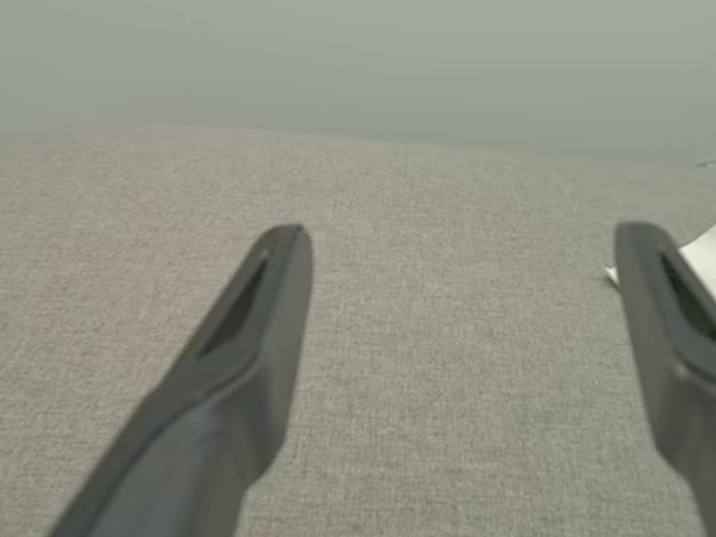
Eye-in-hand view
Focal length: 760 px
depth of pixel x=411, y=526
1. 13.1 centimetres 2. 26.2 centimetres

2. 26.2 centimetres

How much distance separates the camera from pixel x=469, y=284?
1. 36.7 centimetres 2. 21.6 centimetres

1. 36.7 centimetres

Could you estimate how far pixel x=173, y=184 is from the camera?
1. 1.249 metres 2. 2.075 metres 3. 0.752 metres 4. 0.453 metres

4. 0.453 metres

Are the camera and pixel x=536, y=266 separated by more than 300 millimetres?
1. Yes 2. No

1. Yes

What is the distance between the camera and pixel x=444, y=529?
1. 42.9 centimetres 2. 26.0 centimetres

2. 26.0 centimetres

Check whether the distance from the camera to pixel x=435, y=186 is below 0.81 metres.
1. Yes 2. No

1. Yes

